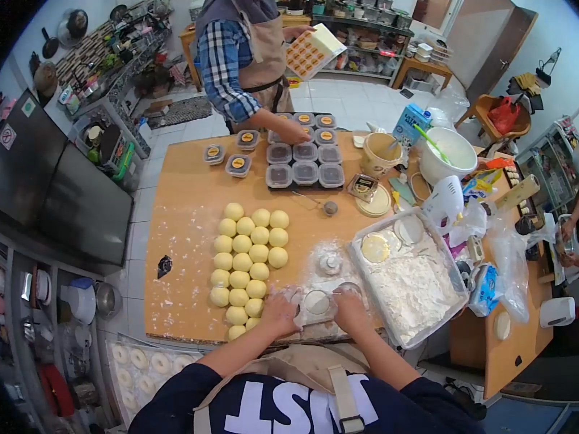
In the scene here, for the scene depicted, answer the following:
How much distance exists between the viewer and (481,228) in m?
0.534

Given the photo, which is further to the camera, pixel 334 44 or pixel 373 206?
pixel 334 44

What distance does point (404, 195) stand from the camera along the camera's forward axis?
2.254 feet

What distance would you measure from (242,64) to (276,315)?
0.746m

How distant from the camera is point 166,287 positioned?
0.584 metres

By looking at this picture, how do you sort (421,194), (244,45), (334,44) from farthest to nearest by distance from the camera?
(334,44), (421,194), (244,45)

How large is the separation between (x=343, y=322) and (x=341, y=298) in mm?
61

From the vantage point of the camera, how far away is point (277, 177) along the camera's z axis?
671 millimetres

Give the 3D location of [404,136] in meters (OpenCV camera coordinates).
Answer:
(0.421, -0.306, 0.712)

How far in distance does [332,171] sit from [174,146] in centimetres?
62.8

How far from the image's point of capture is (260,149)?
2.569ft

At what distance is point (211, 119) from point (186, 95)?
0.492 metres

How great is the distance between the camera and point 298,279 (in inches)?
23.69

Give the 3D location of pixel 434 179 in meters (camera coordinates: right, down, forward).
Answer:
(0.475, -0.130, 0.618)

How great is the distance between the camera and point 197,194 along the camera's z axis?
0.701 meters

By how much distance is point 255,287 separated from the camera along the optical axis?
1.897 feet

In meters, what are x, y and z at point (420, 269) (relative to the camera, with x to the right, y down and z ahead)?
(0.395, 0.157, 0.579)

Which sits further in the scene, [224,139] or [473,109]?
[473,109]

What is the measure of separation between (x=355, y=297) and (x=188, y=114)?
2112 mm

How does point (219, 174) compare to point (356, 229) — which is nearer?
point (356, 229)

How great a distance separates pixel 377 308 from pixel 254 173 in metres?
0.574

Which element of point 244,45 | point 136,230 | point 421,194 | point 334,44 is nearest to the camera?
point 244,45

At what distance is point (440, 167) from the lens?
1.843ft
